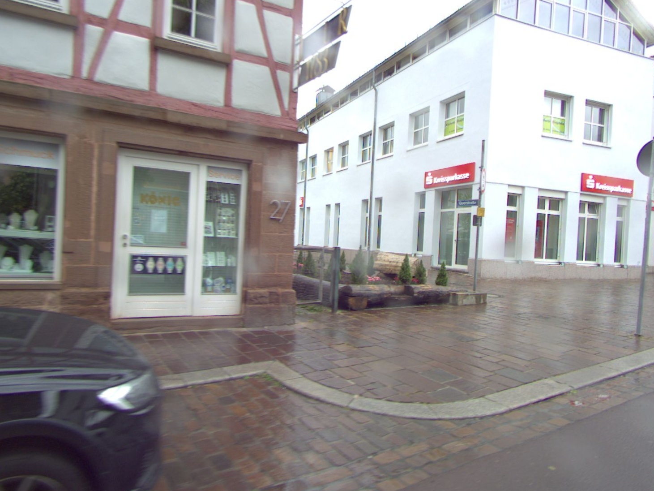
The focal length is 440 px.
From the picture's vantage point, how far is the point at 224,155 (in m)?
6.25

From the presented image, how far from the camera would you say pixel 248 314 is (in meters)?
6.40

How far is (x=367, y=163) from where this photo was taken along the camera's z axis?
917 inches

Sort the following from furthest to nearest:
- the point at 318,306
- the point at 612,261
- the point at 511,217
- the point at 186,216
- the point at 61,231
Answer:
the point at 612,261, the point at 511,217, the point at 318,306, the point at 186,216, the point at 61,231

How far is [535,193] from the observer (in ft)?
56.4

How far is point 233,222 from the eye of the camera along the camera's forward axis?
6.65m

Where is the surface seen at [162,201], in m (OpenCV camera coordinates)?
(-2.34, -0.59, 6.09)

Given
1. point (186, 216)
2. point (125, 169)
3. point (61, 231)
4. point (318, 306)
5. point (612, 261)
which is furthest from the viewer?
point (612, 261)

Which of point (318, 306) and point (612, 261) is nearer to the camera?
point (318, 306)

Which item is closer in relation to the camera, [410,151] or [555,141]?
[555,141]

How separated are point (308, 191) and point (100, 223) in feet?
84.7

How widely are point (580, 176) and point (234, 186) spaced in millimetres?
15772

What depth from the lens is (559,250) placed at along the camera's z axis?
692 inches

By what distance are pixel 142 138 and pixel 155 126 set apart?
0.77ft

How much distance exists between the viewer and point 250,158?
6.39 m

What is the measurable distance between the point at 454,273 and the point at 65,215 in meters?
14.7

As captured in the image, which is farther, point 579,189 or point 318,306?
point 579,189

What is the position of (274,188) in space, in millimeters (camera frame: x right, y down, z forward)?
(-794, -813, 6577)

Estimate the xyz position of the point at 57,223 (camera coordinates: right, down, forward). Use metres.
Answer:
(-3.27, -0.26, 5.14)

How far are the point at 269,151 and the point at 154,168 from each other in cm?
169

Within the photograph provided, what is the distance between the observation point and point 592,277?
18.3 meters

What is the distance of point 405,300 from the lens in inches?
375

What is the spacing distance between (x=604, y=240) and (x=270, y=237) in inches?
665
